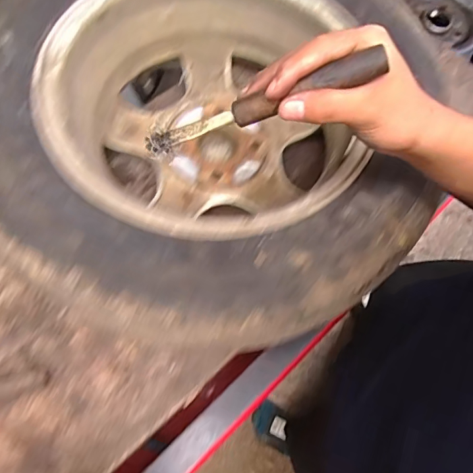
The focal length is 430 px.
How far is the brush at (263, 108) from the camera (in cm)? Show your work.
Opposite edges: (149, 151), (387, 57)
Actual size across the view ≈ 17.2 cm
Apparent size = √((387 - 149)² + (151 - 57)²) = 256 px
Depth = focal length · actual size / apparent size = 430 · 17.2 / 256 = 28.9 cm
